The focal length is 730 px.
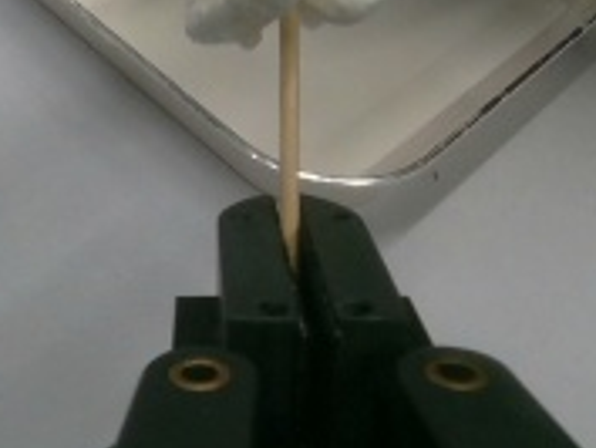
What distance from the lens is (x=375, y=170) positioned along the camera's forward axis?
0.184 m

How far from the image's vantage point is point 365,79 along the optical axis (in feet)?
0.662

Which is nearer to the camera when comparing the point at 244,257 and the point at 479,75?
the point at 244,257

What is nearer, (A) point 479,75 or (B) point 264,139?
(B) point 264,139

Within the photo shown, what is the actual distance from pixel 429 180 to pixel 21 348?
0.106m

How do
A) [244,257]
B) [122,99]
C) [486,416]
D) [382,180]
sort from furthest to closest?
[122,99], [382,180], [244,257], [486,416]

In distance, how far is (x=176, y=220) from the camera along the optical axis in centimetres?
16.4

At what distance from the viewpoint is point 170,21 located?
0.198m

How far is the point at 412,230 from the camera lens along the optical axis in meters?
0.177

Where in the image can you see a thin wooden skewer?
[291,99]

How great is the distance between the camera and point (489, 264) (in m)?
0.176

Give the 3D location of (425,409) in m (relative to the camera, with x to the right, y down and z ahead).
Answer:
(0.011, 0.016, 0.065)

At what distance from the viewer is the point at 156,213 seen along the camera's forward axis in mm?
163

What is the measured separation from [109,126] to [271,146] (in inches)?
1.58

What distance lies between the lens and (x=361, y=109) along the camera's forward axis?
19.5cm

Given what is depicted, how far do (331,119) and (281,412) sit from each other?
0.123 m

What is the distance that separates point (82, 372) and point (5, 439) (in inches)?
0.74

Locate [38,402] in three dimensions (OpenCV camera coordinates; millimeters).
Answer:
(-49, 34, 133)
